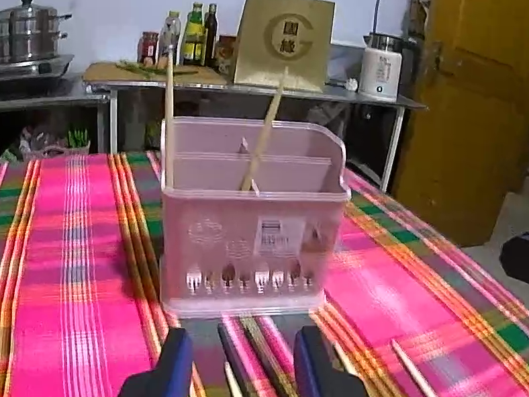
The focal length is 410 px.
Query: Teleop here, how wide is the pink utensil basket located at column 255, row 251 so I can set the jaws (m)?
Result: 0.136
Query: Determine the distance from the pink utensil basket located at column 255, row 251 to the gold box located at column 281, row 29. Answer in m.
Result: 1.041
Query: Between the pink utensil basket located at column 255, row 251 and the gold box located at column 281, row 29, which is at greater depth?
Result: gold box
